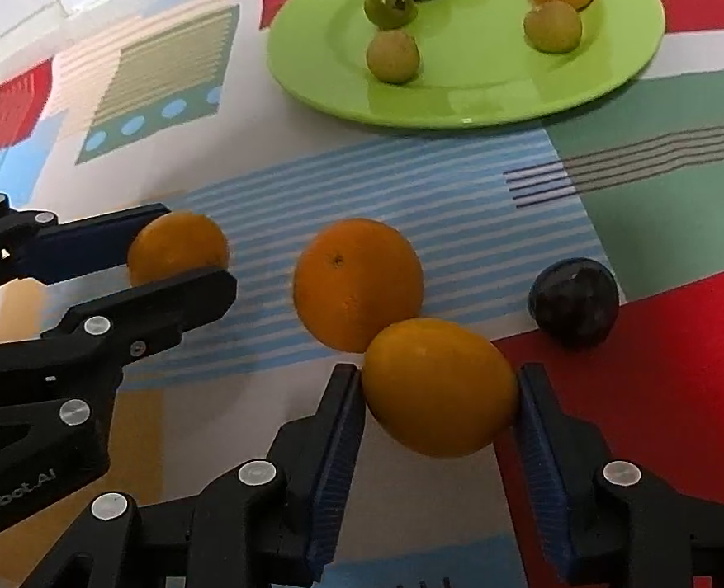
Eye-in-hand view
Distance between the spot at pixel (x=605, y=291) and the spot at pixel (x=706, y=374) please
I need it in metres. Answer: 0.047
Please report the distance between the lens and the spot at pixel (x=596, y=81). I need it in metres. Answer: 0.184
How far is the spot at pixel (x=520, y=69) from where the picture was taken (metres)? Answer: 0.218
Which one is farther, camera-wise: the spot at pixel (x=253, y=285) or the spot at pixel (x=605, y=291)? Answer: spot at pixel (x=253, y=285)
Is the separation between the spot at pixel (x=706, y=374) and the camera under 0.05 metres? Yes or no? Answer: no
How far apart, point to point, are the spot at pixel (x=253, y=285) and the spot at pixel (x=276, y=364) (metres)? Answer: 0.037
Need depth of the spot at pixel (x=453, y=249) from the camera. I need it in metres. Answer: 0.182
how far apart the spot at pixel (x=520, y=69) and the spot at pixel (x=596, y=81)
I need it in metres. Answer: 0.045
